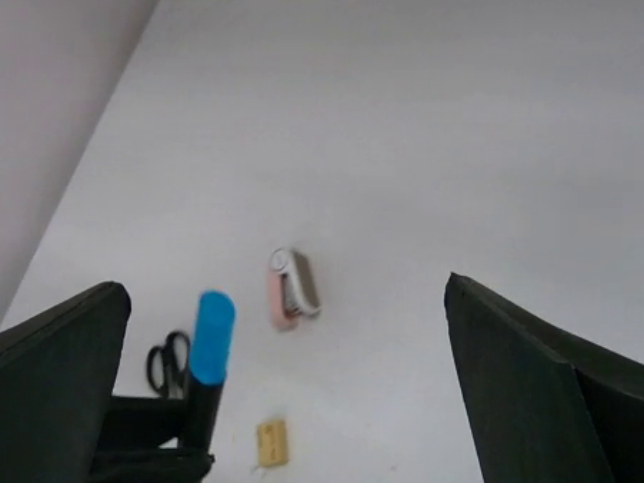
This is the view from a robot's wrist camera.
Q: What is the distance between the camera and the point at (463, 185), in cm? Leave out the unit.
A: 44.6
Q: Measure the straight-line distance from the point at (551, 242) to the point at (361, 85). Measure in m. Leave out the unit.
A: 0.251
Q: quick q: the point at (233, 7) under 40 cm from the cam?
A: No.
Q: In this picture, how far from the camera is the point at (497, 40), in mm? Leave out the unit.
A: 474
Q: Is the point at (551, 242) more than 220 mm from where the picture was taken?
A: Yes.
